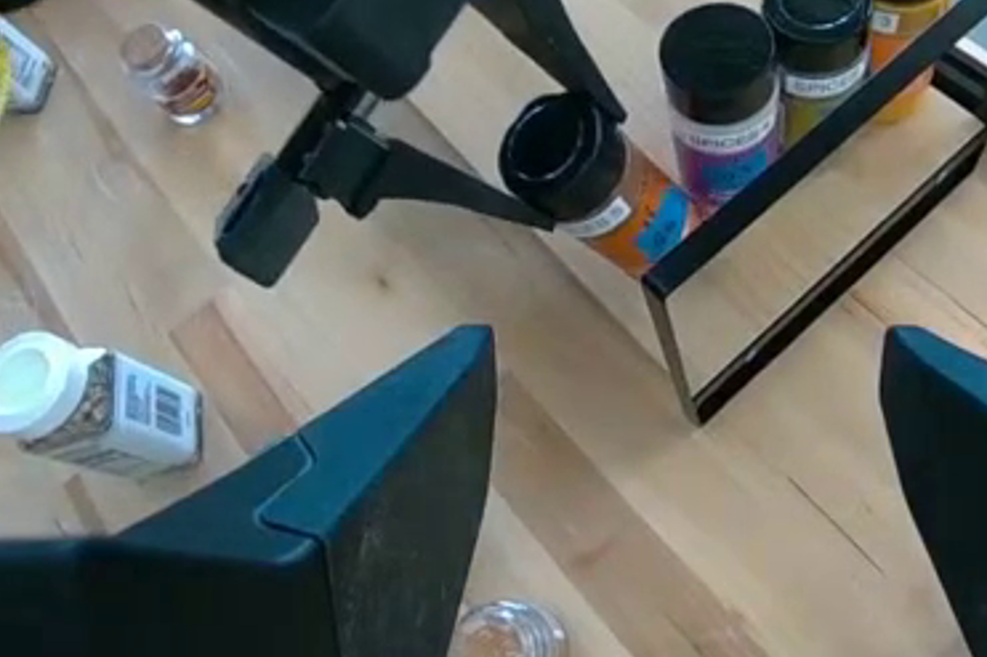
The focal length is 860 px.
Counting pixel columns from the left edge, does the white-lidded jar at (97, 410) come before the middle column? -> yes
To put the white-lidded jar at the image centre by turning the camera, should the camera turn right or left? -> left
